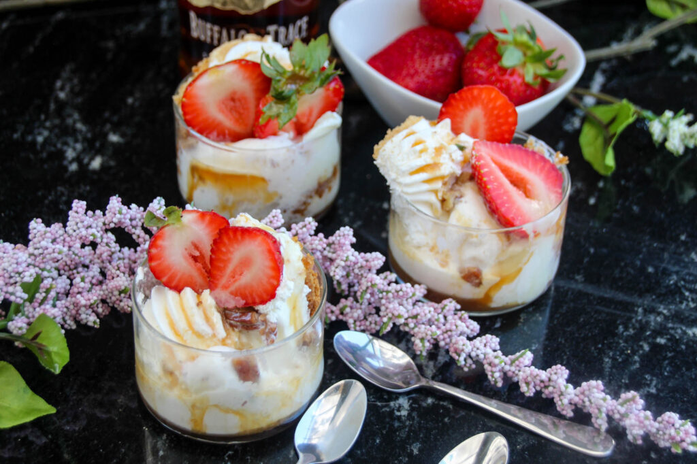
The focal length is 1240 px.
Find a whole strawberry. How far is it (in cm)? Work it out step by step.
Position in the image: (512, 64)
Edge pixels: (465, 57), (564, 71)
Apparent span = sqrt((564 - 465)^2 + (71 - 57)^2) = 100 px
Actual span: about 5.1 cm
Distance = focal length * actual span / apparent span = 1240 * 5.1 / 100 = 63.2 cm
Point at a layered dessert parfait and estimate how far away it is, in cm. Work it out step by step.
Position in the image: (226, 327)
Edge pixels: (218, 214), (236, 440)
Apparent span = sqrt((236 - 218)^2 + (440 - 214)^2) = 227 px
Actual span: about 8.9 cm
Distance = focal length * actual span / apparent span = 1240 * 8.9 / 227 = 48.6 cm
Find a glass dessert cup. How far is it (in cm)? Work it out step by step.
Position in the image: (227, 377)
Edge pixels: (136, 370), (318, 384)
Apparent span = sqrt((318 - 136)^2 + (384 - 370)^2) = 183 px
Actual span: about 7.2 cm
Distance = focal length * actual span / apparent span = 1240 * 7.2 / 183 = 48.8 cm
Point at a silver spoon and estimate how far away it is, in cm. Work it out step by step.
Position in the image: (409, 378)
Edge pixels: (334, 343), (612, 450)
Apparent span = sqrt((612 - 334)^2 + (450 - 343)^2) = 298 px
Actual span: about 12.8 cm
Distance = focal length * actual span / apparent span = 1240 * 12.8 / 298 = 53.3 cm
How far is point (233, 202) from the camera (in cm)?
59.2
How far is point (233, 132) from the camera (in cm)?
58.3
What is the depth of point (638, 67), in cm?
78.0
